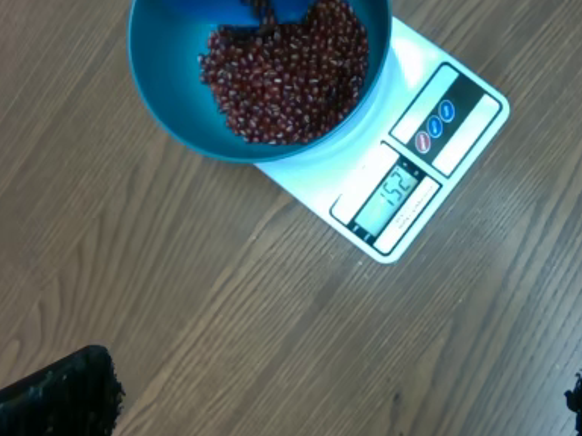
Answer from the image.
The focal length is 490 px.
Estimate the distance between the camera and the spot at pixel [9, 129]. Measure in centimetres. Leave out the unit.
Answer:
47.1
Estimate the camera's range to the spot at pixel [390, 324]. Measure in centimetres. Leave out the unit.
Answer:
36.9
What is the direct line distance between the spot at pixel [502, 31] and the spot at pixel [9, 129] (centimetres)? Leave out the unit.
Answer:
43.0
Taking depth into account, what's the distance between the spot at pixel [350, 64] and the spot at pixel [456, 389] (centimetres)? Leave out the unit.
Answer:
24.8
Estimate the real-world distance between the spot at pixel [478, 196] and the spot at pixel [390, 324]. Measure in centimetres. Leave out the unit.
Answer:
11.8
Report the depth value at the spot at pixel [581, 193]. Measure in centimetres. Leave out the unit.
Answer:
33.3
depth from camera for the spot at pixel [502, 31]
Measure in centimetres. Leave out the unit.
Answer:
35.2
